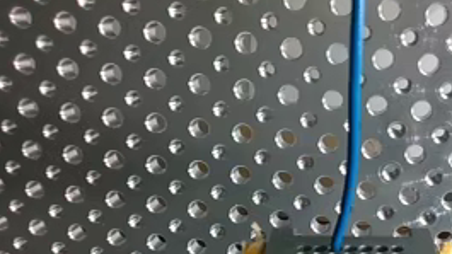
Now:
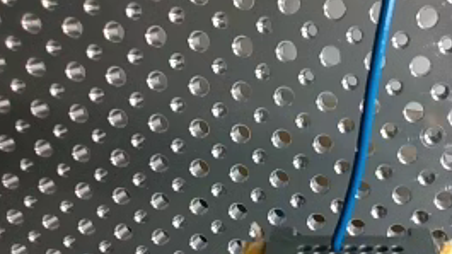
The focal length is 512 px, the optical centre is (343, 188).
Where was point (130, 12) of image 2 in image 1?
[127, 7]
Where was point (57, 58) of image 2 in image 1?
[47, 55]
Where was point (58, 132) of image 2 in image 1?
[48, 132]
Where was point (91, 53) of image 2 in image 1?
[84, 50]
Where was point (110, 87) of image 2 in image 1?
[104, 85]
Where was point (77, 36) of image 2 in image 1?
[70, 31]
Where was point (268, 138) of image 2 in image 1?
[271, 139]
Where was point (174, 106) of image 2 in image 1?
[173, 105]
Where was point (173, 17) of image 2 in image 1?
[172, 12]
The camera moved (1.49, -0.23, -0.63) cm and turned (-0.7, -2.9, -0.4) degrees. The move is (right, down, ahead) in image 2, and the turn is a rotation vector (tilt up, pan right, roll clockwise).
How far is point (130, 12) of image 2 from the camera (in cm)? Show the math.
Same point in image 1: (127, 7)
Lens distortion: small
Corrected for the turn = (127, 7) rotated by (0.7, 2.9, 0.4) degrees = (157, 2)
Shift in x = 157 - 130 = 27 px
Pixels from centre = 157 - 343 = -186 px
Depth = (focal length * move right - pixels from centre * move ahead) / shift = (512 * 1.49 - (-186) * (-0.63)) / 27 = (762.88 - 117.18) / 27 = 645.7 / 27 = 23.9 cm
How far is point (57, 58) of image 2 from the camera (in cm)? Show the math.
Same point in image 1: (47, 55)
Lens distortion: small
Corrected for the turn = (47, 55) rotated by (0.7, 2.9, 0.4) degrees = (81, 50)
Shift in x = 81 - 57 = 24 px
Pixels from centre = 81 - 343 = -262 px
Depth = (focal length * move right - pixels from centre * move ahead) / shift = (512 * 1.49 - (-262) * (-0.63)) / 24 = (762.88 - 165.06) / 24 = 597.82 / 24 = 24.9 cm
